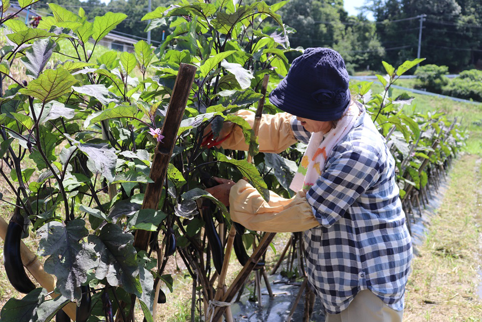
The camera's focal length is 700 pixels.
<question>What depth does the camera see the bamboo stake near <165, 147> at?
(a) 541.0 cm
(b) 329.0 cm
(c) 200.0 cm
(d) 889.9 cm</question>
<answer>(c)</answer>
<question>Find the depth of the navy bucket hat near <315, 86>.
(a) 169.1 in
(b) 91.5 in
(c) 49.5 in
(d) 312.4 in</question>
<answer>(b)</answer>
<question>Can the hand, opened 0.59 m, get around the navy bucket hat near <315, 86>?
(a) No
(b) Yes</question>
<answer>(b)</answer>
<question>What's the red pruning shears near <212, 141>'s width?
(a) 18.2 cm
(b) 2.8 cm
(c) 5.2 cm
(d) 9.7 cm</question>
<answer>(c)</answer>
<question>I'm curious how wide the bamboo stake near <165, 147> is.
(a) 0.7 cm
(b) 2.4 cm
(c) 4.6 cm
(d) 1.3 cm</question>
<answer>(c)</answer>
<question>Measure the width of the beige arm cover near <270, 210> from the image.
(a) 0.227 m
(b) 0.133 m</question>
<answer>(b)</answer>
